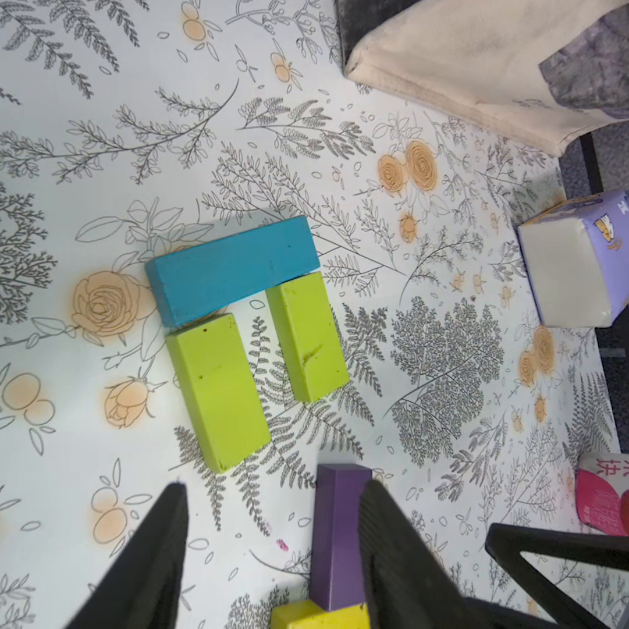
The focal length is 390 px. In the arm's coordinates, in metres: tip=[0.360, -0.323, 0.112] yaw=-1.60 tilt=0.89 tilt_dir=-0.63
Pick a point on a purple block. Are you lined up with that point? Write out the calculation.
Purple block: pixel (338, 535)
Going straight down, the gripper lands at: (146, 445)
Gap right in the image ≈ 0.096 m
Gap up in the image ≈ -0.047 m
Image right, in the arm's axes = (cos(yaw), sin(yaw)) = (cos(-1.60), sin(-1.60)) = (-0.029, -1.000)
Image up, in the arm's axes = (-sin(yaw), cos(yaw)) = (1.000, -0.029)
Move = gap right * image right + gap up * image up = 0.096 * (-0.029, -1.000) + (-0.047) * (1.000, -0.029) = (-0.050, -0.095) m
New position = tip + move = (0.360, -0.323) + (-0.050, -0.095) = (0.310, -0.418) m
Distance to move = sqrt((-0.050)^2 + (-0.095)^2) = 0.107 m
Lined up (within 0.02 m)? 0.107 >= 0.02, so no
